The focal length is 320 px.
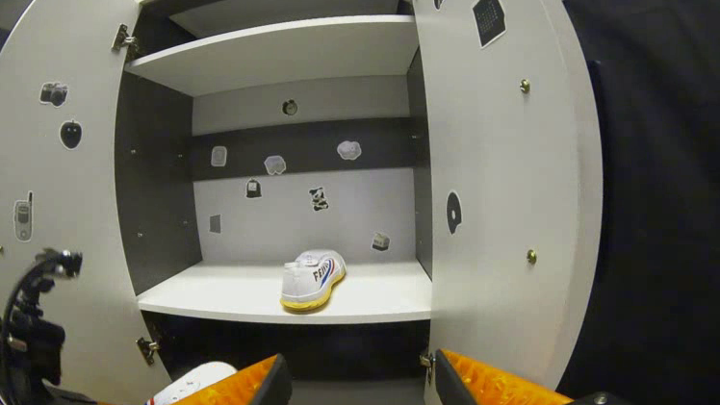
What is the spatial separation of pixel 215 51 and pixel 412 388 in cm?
72.7

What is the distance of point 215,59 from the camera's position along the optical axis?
45.0 centimetres

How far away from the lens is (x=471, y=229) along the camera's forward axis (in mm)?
236

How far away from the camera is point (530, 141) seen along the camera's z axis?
0.456ft

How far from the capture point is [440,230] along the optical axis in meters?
0.335

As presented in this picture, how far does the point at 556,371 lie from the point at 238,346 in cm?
63.4

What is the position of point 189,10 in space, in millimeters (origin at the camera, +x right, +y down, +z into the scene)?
(-357, -469, 448)

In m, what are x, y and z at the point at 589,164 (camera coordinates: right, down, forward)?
(0.097, -0.019, 0.102)

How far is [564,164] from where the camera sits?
113 mm

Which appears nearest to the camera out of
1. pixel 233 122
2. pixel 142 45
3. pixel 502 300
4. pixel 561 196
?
pixel 561 196

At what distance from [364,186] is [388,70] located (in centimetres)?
29.4

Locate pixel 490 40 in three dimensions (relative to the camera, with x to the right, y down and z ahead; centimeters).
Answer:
(8.5, -12.0, 16.0)

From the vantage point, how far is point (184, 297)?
1.390ft

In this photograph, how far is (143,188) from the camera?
1.505ft

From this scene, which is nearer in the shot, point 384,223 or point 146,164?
point 146,164

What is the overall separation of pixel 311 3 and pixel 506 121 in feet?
1.970

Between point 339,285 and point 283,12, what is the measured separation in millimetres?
664

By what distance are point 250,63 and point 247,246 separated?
1.477ft

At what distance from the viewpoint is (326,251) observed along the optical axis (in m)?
0.608

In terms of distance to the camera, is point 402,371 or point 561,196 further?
point 402,371

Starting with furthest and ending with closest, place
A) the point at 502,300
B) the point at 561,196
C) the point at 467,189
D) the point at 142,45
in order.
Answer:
the point at 142,45
the point at 467,189
the point at 502,300
the point at 561,196

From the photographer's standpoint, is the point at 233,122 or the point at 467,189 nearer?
the point at 467,189

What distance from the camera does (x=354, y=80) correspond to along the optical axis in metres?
0.639
